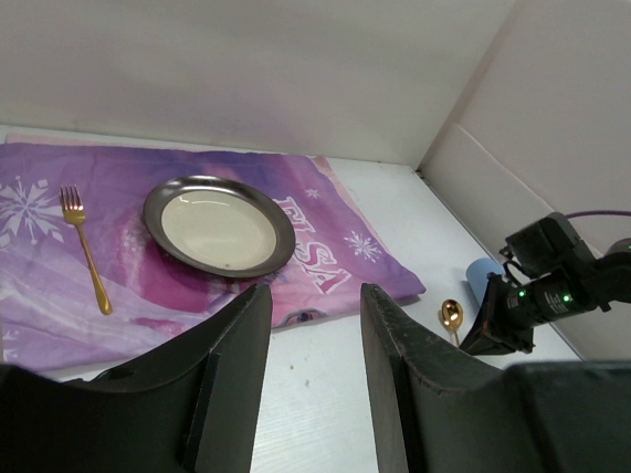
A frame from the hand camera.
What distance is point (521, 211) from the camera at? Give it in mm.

934 millimeters

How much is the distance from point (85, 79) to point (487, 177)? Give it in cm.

83.2 centimeters

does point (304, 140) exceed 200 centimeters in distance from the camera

no

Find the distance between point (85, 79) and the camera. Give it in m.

0.669 meters

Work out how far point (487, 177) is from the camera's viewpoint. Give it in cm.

100.3 centimeters

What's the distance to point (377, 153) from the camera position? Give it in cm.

105.1 centimeters

